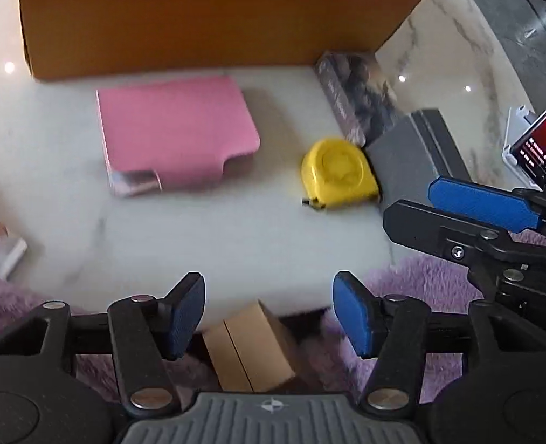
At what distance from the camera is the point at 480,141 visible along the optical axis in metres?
0.367

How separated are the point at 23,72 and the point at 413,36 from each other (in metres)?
0.371

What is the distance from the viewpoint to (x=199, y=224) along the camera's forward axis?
0.764 feet

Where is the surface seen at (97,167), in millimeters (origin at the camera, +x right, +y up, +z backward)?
(-102, 30, -220)

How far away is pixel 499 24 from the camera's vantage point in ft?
5.448

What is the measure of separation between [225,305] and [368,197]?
0.120 metres

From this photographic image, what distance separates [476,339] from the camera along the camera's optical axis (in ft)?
0.257

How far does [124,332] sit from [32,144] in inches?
7.06

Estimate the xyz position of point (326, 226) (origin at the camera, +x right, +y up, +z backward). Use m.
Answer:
(0.035, -0.003, -0.263)

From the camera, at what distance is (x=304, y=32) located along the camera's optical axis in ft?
0.857

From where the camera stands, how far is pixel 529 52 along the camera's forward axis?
1.709 meters

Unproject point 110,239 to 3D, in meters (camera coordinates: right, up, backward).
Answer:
(-0.089, -0.011, -0.211)

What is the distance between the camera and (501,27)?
167.3 cm

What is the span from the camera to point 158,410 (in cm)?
6.1

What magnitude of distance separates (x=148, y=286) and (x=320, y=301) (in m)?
0.103

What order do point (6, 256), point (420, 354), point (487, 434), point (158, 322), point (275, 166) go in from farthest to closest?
1. point (275, 166)
2. point (6, 256)
3. point (158, 322)
4. point (420, 354)
5. point (487, 434)

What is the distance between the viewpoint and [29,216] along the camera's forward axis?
7.75 inches

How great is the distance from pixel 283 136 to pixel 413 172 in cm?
9.1

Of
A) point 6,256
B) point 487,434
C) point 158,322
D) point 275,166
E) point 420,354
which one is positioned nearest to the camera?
point 487,434

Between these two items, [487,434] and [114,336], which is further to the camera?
[114,336]

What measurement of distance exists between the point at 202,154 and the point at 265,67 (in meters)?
0.106

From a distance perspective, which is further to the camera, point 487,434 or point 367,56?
point 367,56

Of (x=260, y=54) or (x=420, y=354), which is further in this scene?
(x=260, y=54)
